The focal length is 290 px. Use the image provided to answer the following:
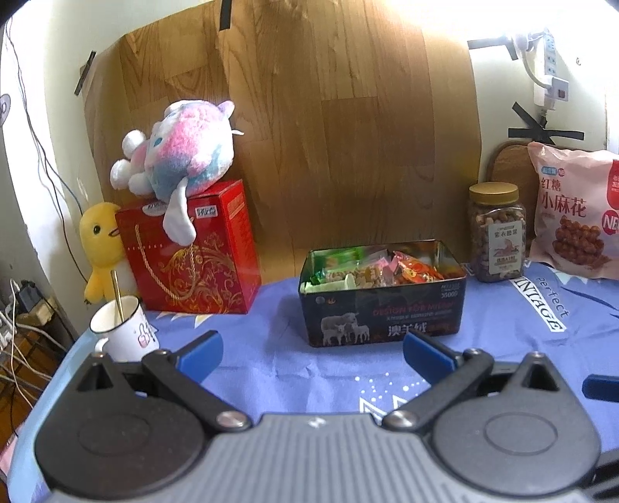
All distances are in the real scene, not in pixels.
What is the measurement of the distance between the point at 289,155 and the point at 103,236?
1.176 ft

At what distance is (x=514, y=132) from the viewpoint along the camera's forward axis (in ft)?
1.341

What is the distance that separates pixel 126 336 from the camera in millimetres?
326

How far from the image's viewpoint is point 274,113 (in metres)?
0.424

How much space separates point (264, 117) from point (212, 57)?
0.494 ft

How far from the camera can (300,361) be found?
34.6 centimetres

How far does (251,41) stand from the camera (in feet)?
1.181

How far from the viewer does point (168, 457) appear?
4.2cm

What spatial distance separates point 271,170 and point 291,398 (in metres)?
0.362

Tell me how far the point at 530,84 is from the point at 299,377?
2.109ft

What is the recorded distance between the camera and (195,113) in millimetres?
340

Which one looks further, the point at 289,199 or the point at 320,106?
the point at 289,199

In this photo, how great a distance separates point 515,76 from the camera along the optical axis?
352 millimetres

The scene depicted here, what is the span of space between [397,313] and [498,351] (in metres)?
0.144

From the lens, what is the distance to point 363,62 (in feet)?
1.198

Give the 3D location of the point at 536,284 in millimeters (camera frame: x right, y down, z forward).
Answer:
(369, 31, 384)

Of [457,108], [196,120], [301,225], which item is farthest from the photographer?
[301,225]

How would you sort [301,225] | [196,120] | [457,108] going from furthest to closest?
1. [301,225]
2. [457,108]
3. [196,120]

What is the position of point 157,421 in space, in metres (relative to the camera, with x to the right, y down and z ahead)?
(-0.037, 0.036, 0.053)

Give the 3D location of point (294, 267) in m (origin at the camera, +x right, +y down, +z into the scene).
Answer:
(-0.043, 0.002, 0.549)

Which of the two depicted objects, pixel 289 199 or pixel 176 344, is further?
pixel 289 199

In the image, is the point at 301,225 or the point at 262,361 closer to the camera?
the point at 262,361

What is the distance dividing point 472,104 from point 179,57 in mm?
514
